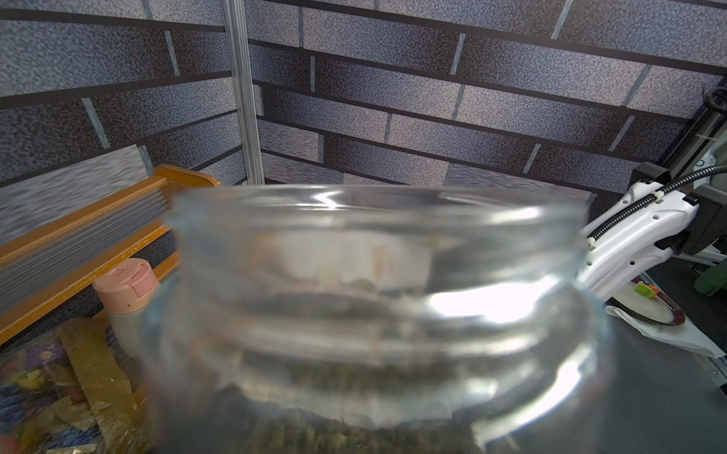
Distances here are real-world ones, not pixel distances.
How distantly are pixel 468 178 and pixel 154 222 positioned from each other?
2.122 ft

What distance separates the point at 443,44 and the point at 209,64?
521 mm

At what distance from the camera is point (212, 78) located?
0.597 metres

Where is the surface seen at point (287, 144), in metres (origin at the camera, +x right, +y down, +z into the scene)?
(-0.235, -0.222, 0.747)

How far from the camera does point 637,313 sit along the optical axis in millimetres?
667

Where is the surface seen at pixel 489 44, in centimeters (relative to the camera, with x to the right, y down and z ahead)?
(25.1, -34.9, 52.4)

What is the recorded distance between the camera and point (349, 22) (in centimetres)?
55.8

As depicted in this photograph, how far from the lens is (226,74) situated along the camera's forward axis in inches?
24.94

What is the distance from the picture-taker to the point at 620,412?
1.604 feet

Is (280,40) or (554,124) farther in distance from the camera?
(280,40)

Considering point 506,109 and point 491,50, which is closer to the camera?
point 491,50

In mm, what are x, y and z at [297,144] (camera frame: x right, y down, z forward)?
(-202, -220, 739)

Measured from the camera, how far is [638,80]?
1.642 feet

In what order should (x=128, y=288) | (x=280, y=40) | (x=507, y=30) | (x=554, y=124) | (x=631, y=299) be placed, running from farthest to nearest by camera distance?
(x=631, y=299), (x=280, y=40), (x=554, y=124), (x=507, y=30), (x=128, y=288)

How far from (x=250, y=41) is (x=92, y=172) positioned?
43.5 centimetres

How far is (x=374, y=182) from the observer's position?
2.430ft

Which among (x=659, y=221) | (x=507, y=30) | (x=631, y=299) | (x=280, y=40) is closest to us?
(x=659, y=221)

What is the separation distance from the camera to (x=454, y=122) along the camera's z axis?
24.08 inches

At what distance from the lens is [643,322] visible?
0.647 m

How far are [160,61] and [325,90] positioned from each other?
330 millimetres

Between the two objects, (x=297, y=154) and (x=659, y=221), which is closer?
(x=659, y=221)

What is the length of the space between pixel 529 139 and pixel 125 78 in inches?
31.62

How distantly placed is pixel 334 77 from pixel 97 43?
0.412 metres
